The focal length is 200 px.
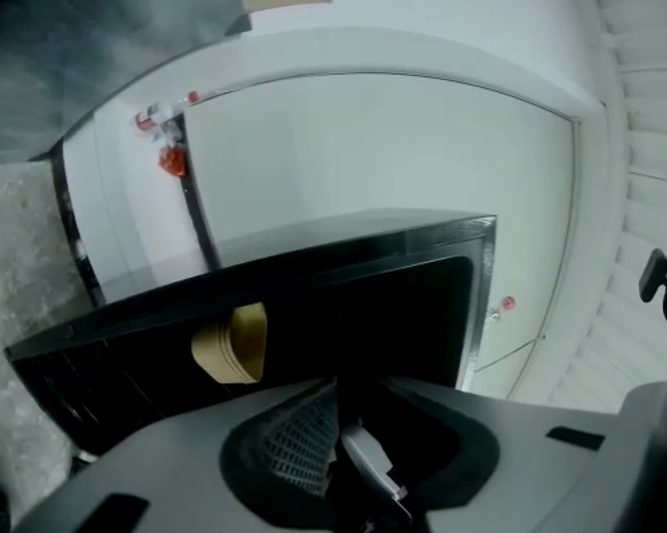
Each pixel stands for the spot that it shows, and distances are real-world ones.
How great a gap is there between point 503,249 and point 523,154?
475 millimetres

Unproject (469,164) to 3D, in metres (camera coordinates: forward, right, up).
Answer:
(0.644, 0.524, 0.412)

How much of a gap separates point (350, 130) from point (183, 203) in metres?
0.639

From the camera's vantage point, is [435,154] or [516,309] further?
[516,309]

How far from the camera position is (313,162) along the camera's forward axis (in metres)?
0.620

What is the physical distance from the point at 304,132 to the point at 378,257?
613 millimetres

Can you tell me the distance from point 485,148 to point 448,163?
0.208m

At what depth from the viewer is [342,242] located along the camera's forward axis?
151 mm

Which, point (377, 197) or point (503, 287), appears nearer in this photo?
point (377, 197)

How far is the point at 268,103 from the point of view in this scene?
1.765 feet

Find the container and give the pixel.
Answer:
[235,343]

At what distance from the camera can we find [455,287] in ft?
0.619

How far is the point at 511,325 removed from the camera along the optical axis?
1000mm

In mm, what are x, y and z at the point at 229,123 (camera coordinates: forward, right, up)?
(550, -343, 458)

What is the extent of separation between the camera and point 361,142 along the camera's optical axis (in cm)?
60.4

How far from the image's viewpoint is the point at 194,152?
574 millimetres

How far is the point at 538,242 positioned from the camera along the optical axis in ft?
2.623
